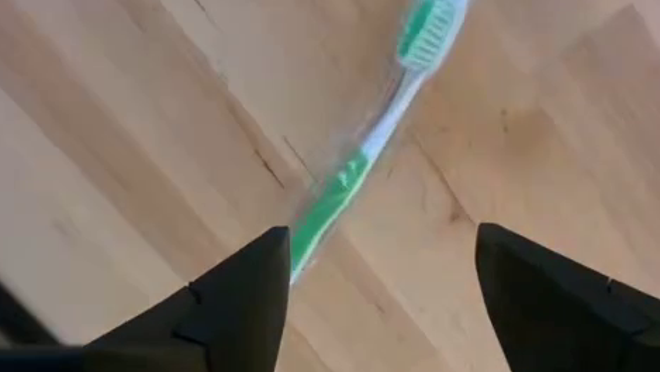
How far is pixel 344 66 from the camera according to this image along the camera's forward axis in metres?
0.17

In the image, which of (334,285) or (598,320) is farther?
(334,285)

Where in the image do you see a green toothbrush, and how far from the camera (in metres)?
[373,152], 0.180 metres

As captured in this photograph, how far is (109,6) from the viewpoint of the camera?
0.17 metres

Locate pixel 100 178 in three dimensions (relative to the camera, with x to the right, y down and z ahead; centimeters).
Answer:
(-9.6, -0.3, 19.5)

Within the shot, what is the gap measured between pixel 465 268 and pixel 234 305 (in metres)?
0.15

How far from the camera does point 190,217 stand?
198 millimetres

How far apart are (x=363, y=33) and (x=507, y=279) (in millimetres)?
110

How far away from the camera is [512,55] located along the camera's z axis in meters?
0.17

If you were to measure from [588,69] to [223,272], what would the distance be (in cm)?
15.4

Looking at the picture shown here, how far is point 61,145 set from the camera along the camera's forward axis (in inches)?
7.56

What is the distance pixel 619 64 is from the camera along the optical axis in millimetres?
163

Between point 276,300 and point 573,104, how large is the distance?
140mm

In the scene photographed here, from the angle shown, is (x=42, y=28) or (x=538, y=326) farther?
(x=42, y=28)

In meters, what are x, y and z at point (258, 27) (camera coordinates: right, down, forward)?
(-0.026, -0.059, 0.169)

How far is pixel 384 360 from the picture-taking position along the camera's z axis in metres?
0.22

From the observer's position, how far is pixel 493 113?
0.568ft

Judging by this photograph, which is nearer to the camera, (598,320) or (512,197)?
(598,320)
